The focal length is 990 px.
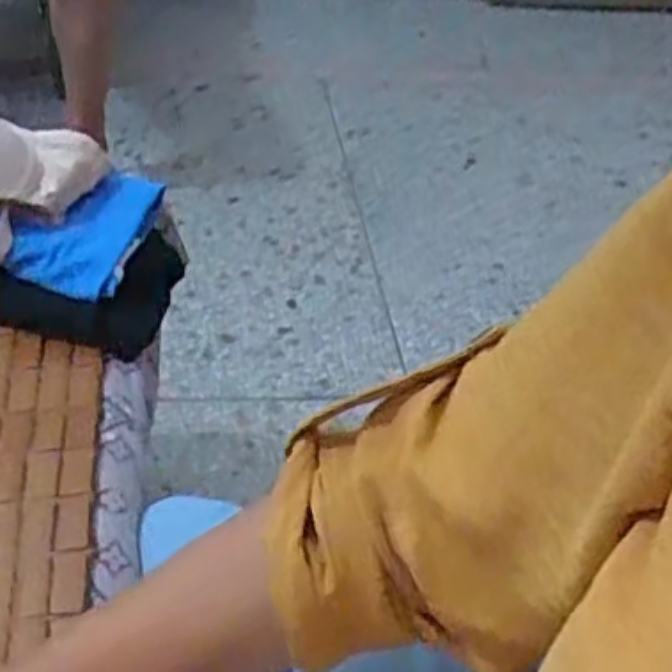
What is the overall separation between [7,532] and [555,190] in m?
1.475

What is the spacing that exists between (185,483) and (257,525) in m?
0.798

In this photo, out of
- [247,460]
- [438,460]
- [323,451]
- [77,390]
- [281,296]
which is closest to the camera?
[438,460]

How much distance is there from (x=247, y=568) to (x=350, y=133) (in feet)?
5.158

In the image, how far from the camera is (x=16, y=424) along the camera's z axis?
2.154ft

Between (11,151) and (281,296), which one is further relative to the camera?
(281,296)

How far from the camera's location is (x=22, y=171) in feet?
2.439

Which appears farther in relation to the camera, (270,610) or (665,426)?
(270,610)

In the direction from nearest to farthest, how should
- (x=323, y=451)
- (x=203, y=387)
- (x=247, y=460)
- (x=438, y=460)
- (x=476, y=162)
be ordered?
(x=438, y=460)
(x=323, y=451)
(x=247, y=460)
(x=203, y=387)
(x=476, y=162)

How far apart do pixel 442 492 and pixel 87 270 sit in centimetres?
45.9

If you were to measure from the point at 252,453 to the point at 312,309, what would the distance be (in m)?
0.336

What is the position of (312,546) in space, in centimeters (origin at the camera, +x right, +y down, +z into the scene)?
(-0.9, 8.4, 39.1)

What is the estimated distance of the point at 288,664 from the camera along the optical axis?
1.419ft

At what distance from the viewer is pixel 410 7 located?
91.29 inches

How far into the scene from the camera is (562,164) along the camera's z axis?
1975mm

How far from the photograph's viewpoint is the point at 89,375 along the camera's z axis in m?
0.700

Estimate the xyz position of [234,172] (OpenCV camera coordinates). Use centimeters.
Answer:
(-17.9, -28.6, 175.3)

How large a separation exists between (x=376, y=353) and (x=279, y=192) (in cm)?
43.9

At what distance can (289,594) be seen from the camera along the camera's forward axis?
0.385 meters

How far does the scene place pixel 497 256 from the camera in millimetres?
1666

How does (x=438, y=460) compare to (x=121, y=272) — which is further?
(x=121, y=272)

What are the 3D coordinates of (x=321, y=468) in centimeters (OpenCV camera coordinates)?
(-0.6, 5.4, 40.0)

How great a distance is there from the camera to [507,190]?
6.045 feet
